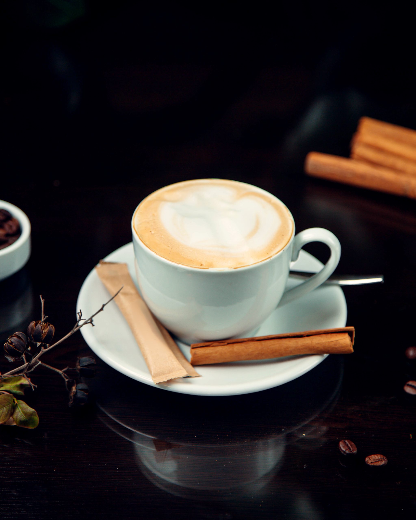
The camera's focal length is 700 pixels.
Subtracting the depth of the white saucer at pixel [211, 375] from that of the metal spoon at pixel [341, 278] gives 6.8 cm.
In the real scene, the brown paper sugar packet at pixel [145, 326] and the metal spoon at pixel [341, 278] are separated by 13.3 cm, point to point.
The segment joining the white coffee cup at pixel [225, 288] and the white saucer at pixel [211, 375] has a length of 4.9 cm.
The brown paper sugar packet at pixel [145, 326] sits 39.6 cm from the camera.
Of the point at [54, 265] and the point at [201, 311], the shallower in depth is the point at [201, 311].
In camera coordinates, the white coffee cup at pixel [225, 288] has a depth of 36.7 cm.
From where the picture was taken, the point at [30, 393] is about 39.1 cm away.
